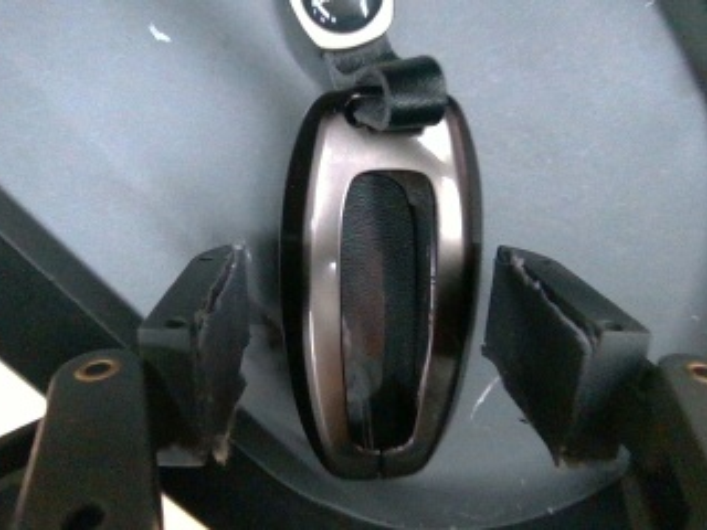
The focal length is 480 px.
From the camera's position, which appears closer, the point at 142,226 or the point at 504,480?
the point at 142,226

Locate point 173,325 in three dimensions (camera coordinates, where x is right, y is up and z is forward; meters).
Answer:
(-0.026, -0.009, 0.067)

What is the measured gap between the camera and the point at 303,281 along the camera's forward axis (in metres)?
0.096

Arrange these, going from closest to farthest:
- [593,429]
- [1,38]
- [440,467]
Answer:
[593,429] → [1,38] → [440,467]

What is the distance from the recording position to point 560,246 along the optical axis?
4.90 inches

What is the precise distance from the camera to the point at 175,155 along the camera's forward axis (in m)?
0.107

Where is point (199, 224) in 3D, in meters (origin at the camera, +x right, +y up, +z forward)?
(-0.036, 0.010, 0.111)

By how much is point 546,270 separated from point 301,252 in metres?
0.045

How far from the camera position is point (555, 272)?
0.086 meters

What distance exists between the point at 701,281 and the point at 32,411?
0.584 feet

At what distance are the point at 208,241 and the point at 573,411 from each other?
0.270ft

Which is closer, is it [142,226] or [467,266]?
[467,266]

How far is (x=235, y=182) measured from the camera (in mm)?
110

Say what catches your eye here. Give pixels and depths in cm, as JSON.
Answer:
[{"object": "tray", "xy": [701, 133], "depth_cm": 12.2}]

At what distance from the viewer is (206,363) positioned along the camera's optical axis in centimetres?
7.0

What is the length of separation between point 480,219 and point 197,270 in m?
0.051

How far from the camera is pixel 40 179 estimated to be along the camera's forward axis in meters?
0.104

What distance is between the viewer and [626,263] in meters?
0.128
